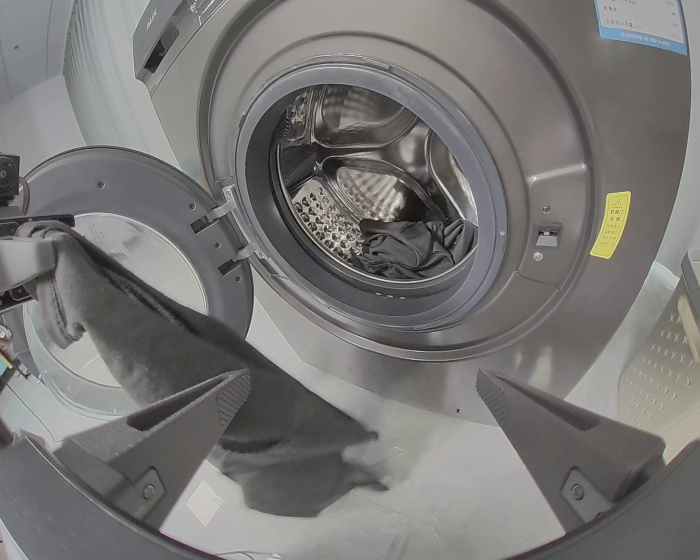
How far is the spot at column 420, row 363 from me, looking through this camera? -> about 14.4 inches
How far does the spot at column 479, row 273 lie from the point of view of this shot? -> about 8.3 inches
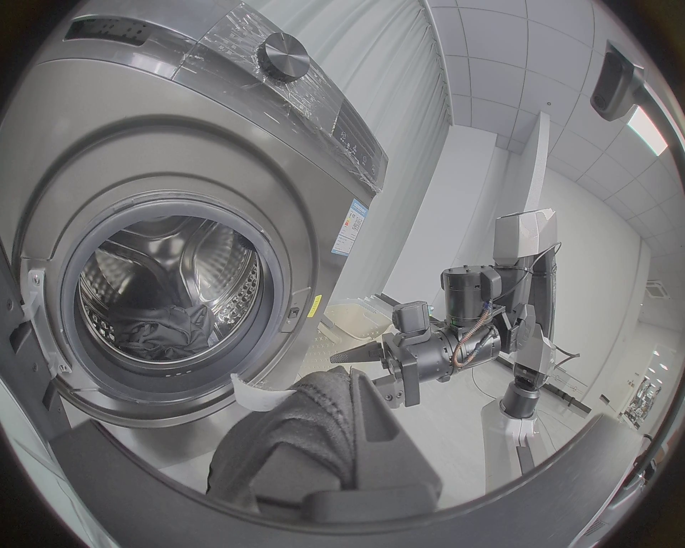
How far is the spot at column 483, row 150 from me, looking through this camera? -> about 74.5 inches
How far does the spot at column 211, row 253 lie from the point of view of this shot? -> about 17.5 inches
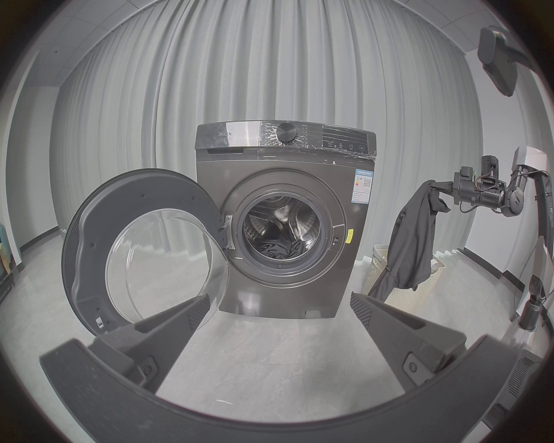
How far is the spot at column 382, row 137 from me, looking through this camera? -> about 32.6 inches
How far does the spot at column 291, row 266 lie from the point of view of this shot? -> about 23.0 inches
